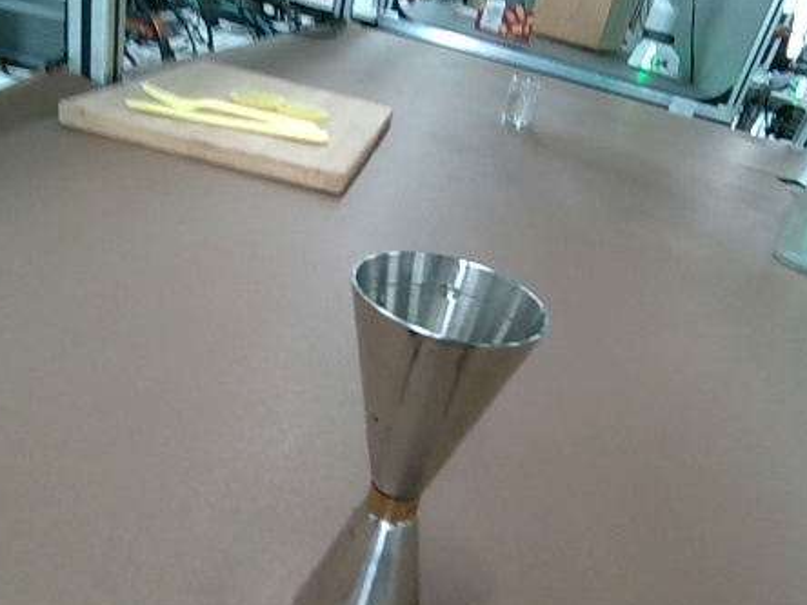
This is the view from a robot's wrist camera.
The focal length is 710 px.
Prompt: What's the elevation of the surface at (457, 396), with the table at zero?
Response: about 9.8 cm

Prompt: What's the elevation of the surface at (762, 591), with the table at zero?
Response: about 0.0 cm

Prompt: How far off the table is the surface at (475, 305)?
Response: about 10.6 cm

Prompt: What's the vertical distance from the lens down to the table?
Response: about 17.8 cm

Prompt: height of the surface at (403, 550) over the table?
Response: about 3.4 cm

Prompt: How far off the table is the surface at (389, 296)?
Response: about 10.6 cm

